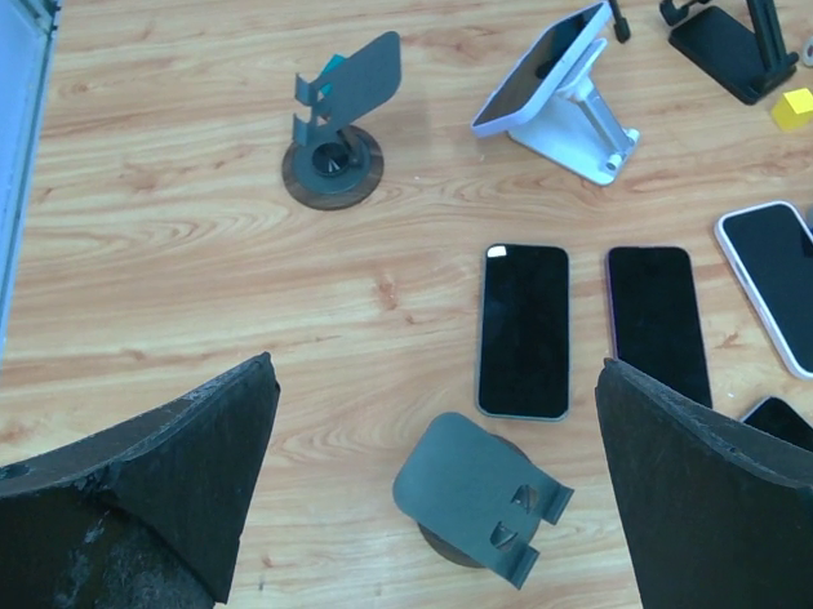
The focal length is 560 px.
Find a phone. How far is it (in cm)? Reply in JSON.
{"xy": [524, 392], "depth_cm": 43.0}
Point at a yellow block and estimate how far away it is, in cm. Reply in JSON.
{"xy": [798, 105], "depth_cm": 50.8}
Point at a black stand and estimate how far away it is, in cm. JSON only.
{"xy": [737, 54], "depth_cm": 55.2}
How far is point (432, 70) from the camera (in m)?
0.562
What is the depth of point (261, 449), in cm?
13.7
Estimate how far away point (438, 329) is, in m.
0.457
